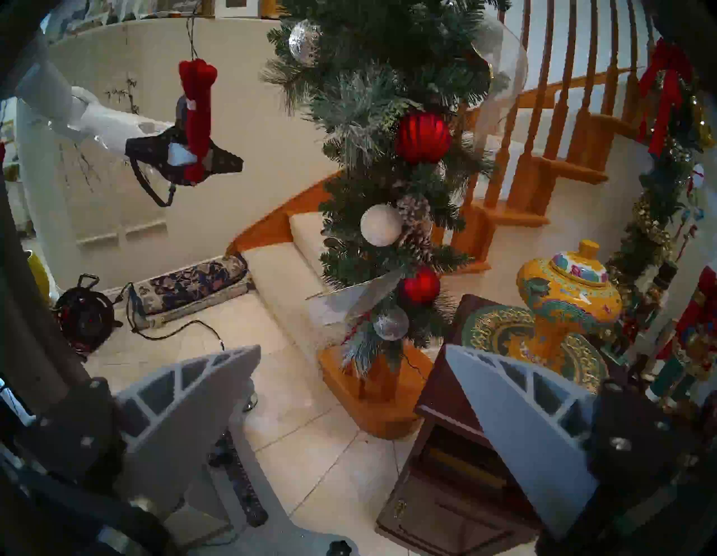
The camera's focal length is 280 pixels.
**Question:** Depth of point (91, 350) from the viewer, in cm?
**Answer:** I'd say 115.7 cm.

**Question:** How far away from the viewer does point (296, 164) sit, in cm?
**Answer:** I'd say 174.9 cm.

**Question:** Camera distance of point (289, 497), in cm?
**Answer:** The camera is 77.7 cm from point (289, 497).

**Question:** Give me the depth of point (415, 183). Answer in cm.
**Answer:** Approximately 35.7 cm.

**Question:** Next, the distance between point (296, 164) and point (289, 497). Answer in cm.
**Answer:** approx 174.3 cm

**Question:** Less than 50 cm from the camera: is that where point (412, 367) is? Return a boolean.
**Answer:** false

